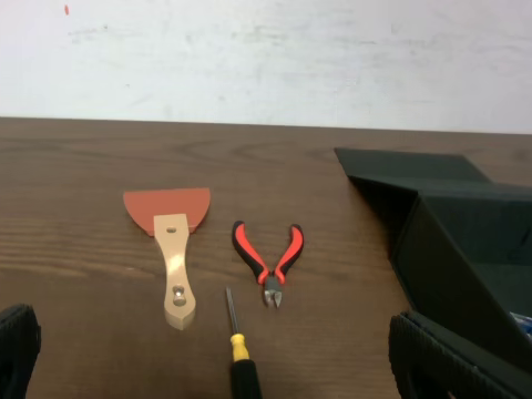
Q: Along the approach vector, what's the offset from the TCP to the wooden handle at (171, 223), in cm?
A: 24.8cm.
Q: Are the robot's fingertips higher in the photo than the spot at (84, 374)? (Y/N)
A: Y.
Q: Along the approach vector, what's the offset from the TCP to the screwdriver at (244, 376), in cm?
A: 9.3cm.
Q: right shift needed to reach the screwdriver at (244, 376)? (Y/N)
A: Y
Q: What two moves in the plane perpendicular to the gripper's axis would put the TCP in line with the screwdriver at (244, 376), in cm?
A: Right by 1.9cm; down by 13.9cm.
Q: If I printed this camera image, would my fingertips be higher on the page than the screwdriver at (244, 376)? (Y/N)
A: Y.
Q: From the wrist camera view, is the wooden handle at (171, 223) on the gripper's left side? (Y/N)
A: Y
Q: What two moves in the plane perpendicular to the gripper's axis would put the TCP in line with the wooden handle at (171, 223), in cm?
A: Left by 4.6cm; down by 11.0cm.
